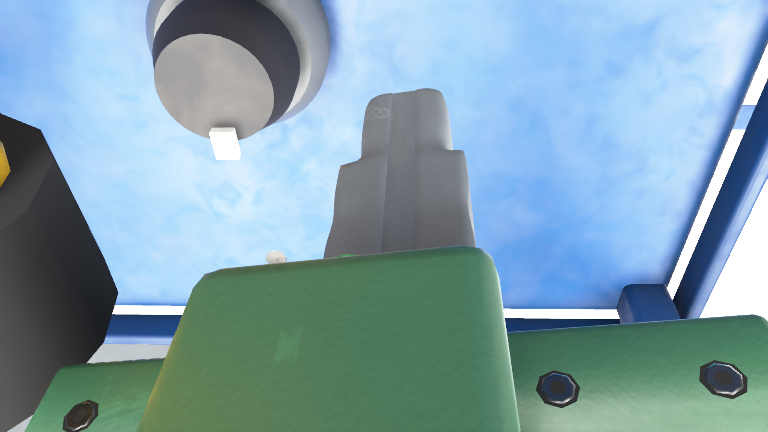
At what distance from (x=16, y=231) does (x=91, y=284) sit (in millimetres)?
21

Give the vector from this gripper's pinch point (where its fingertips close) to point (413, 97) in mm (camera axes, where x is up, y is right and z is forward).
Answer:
(8, 0, -13)

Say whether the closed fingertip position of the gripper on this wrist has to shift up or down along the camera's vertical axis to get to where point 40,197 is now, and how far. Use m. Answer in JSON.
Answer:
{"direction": "down", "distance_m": 0.019}

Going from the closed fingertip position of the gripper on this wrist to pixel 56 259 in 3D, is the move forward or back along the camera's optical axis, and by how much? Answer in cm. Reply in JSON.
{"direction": "back", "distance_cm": 7.0}

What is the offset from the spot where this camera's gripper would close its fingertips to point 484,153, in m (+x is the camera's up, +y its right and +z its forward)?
(0.031, 0.078, 0.334)

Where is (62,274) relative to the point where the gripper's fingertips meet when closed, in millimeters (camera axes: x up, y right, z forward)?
(-31, -57, -68)

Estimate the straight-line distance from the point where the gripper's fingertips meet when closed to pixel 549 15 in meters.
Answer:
0.303

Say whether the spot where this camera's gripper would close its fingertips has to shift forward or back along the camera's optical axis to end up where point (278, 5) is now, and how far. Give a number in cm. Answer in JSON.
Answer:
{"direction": "forward", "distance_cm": 22.5}

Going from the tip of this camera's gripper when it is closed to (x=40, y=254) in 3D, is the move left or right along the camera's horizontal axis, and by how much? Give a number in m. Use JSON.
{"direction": "left", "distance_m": 0.058}

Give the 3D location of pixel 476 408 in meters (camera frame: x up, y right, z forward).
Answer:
(-0.014, 0.007, 0.043)

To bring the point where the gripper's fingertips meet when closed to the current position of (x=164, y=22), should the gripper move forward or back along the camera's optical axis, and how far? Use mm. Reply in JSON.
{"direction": "forward", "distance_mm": 209}

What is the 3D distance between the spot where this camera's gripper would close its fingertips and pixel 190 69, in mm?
250

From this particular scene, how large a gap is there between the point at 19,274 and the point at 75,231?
0.047ft

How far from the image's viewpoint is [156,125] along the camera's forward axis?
0.487 metres

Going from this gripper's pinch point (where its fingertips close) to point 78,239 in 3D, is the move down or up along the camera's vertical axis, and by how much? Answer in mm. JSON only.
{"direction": "down", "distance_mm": 26}

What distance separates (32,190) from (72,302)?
1.9 cm

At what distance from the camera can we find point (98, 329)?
9.9 centimetres

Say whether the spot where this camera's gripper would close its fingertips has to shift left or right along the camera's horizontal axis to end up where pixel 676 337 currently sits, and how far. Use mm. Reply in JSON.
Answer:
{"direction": "right", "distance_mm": 27}

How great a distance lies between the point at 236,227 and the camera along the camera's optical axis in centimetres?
56.0

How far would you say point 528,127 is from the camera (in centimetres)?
47.2
